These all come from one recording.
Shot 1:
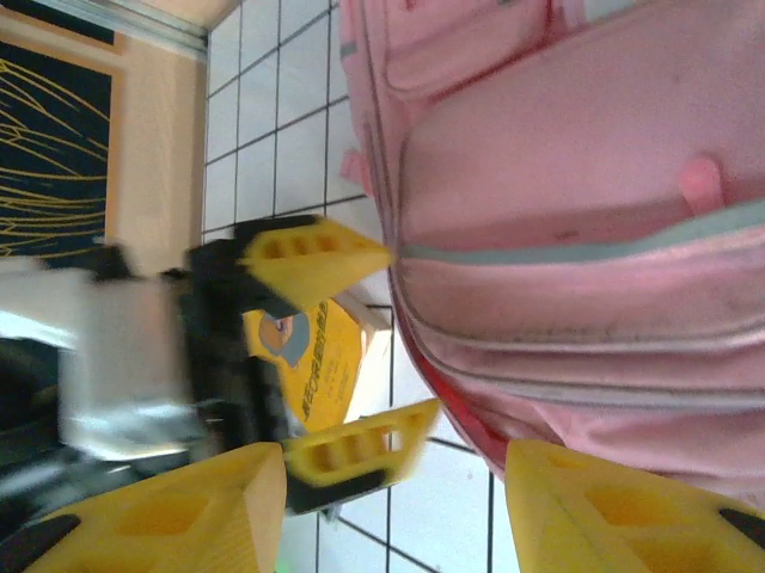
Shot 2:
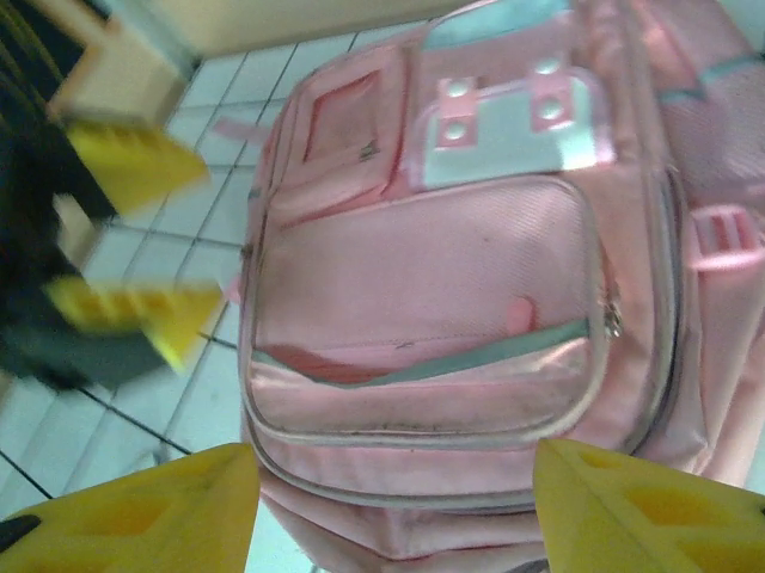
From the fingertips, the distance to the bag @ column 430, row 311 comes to 17.1 centimetres.
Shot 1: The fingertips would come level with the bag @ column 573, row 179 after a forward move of 15.3 centimetres.
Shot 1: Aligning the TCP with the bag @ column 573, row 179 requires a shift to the right.
